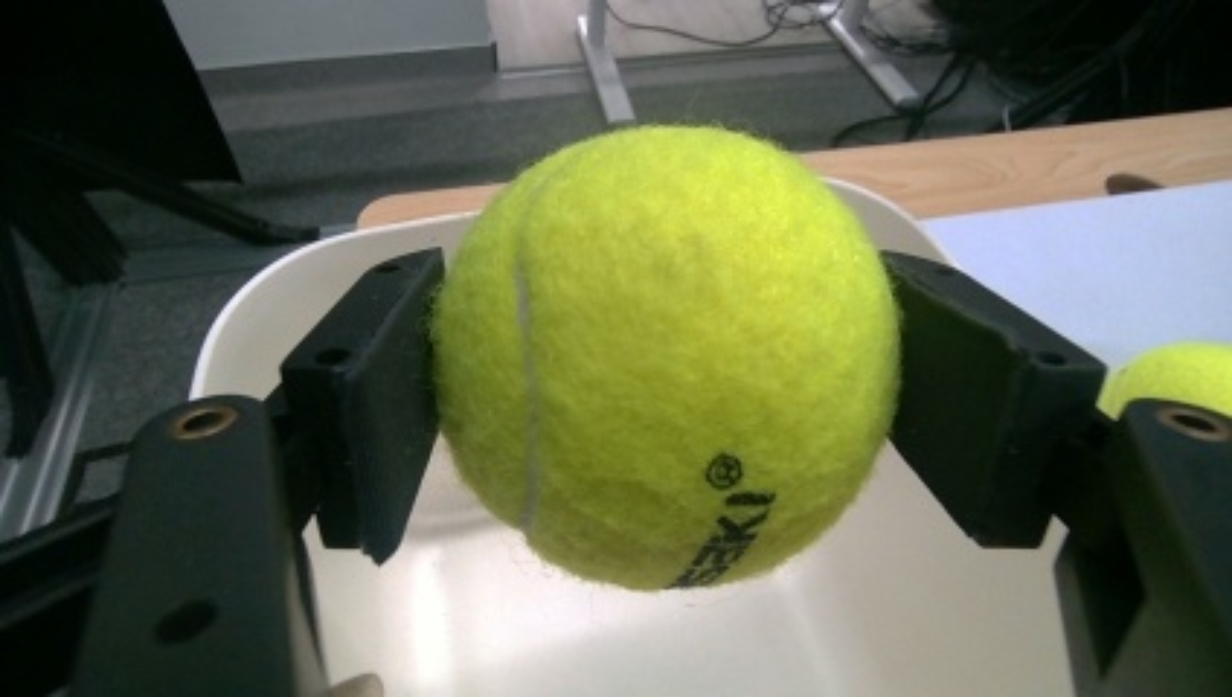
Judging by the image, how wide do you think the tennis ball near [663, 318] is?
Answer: about 0.067 m
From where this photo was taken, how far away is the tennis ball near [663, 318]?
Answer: about 0.077 m
